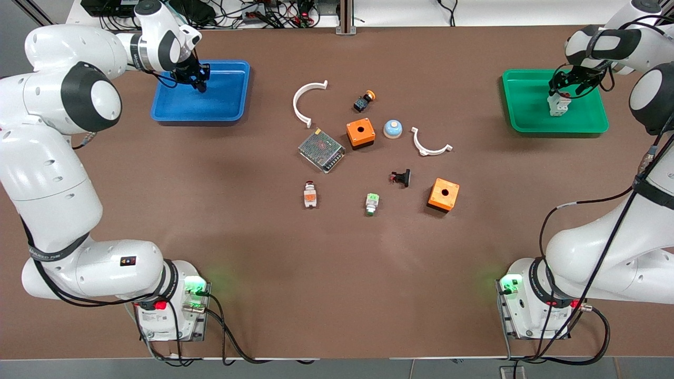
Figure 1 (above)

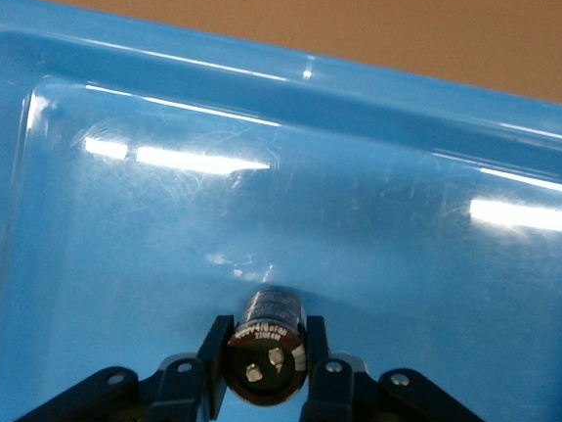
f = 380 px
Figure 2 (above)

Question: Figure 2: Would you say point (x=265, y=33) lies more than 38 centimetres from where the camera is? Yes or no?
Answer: No.

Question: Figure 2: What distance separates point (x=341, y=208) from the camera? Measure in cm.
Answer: ~18 centimetres.

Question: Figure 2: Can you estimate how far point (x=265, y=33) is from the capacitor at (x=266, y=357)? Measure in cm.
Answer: ~14 centimetres.

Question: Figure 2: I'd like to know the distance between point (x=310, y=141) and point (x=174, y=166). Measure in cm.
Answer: ~6 centimetres.

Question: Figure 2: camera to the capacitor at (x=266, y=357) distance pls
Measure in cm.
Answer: ~13 centimetres.

